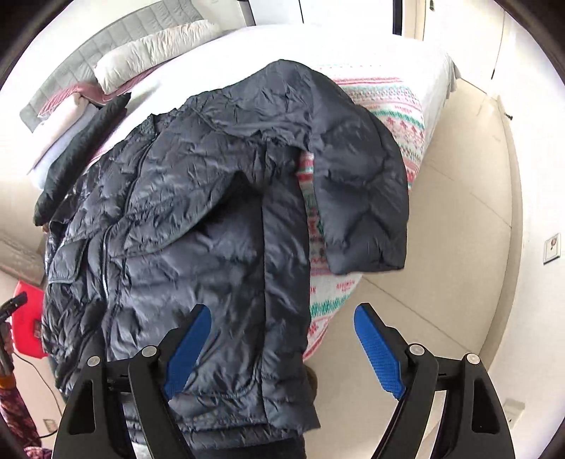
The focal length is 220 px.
Of the pair the jacket at (197, 219) and the spot at (150, 358), the one farther out is the jacket at (197, 219).
The distance from the jacket at (197, 219) to the spot at (298, 303) is 0.145 meters.
Of the spot at (246, 246) and the spot at (449, 247), the lower depth value goes to the spot at (246, 246).
